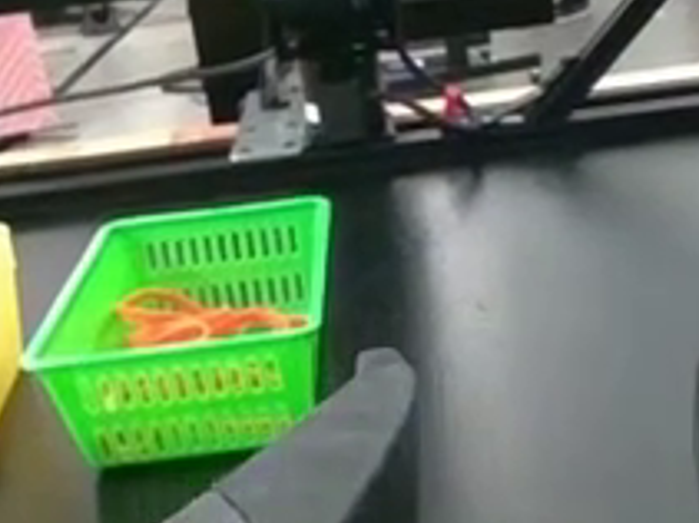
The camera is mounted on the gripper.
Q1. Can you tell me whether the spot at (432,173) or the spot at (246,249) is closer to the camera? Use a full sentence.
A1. Weighing the spot at (432,173) against the spot at (246,249) for camera distance, the nearer is the spot at (246,249).

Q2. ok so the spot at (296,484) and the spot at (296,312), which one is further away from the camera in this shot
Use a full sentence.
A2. Between the spot at (296,312) and the spot at (296,484), the one that lies farther from the camera is the spot at (296,312).

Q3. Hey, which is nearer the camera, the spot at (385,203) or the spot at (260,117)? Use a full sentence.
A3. Between the spot at (260,117) and the spot at (385,203), the nearer to the camera turns out to be the spot at (385,203).

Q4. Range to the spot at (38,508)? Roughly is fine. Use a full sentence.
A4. In this image, the depth of the spot at (38,508) is roughly 431 millimetres.

